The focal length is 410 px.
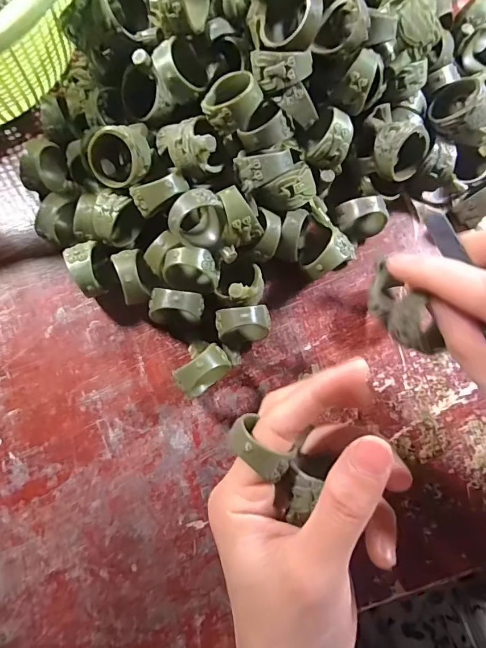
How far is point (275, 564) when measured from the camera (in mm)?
148

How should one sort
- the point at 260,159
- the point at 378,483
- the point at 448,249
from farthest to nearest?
the point at 260,159 > the point at 448,249 > the point at 378,483

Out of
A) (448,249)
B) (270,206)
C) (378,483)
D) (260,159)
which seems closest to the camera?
(378,483)

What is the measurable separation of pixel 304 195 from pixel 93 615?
0.230 meters

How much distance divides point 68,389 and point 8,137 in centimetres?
15.8

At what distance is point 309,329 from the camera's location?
229 millimetres

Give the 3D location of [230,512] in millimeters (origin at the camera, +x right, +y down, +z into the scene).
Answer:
(-5, 73, 161)

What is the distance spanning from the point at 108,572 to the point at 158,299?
0.135 meters

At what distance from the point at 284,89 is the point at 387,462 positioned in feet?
0.562

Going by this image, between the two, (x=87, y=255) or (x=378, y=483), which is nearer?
(x=378, y=483)

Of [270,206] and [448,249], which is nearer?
[448,249]

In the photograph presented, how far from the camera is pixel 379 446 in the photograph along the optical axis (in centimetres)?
14.2

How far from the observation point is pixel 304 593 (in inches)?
5.44

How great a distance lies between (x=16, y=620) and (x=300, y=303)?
8.25 inches

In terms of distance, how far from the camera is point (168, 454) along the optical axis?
214 mm

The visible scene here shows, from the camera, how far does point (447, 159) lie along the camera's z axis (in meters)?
0.223

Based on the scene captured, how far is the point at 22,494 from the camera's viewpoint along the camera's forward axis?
20.9 centimetres

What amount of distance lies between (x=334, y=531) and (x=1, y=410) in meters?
0.177

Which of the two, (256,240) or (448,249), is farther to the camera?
(256,240)

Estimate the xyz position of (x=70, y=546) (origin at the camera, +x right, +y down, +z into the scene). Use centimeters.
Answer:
(-8.5, 11.0, 20.4)

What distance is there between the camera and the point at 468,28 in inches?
9.31

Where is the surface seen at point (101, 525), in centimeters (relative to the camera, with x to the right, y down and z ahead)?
(-7.0, 10.0, 20.6)

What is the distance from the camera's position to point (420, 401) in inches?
8.75
